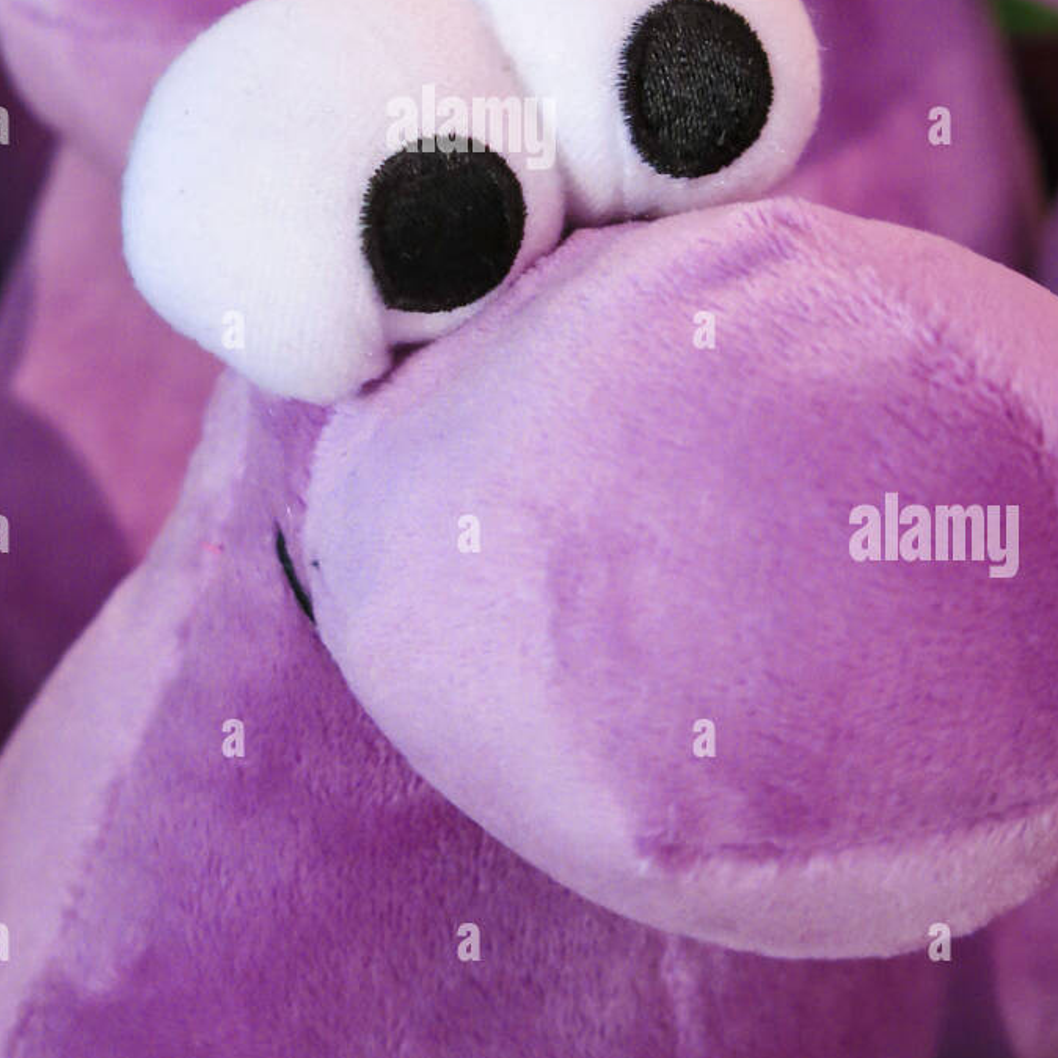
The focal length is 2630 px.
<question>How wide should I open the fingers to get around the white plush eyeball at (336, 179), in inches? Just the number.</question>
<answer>2.0</answer>
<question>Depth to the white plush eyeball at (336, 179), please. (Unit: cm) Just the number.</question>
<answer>30.1</answer>
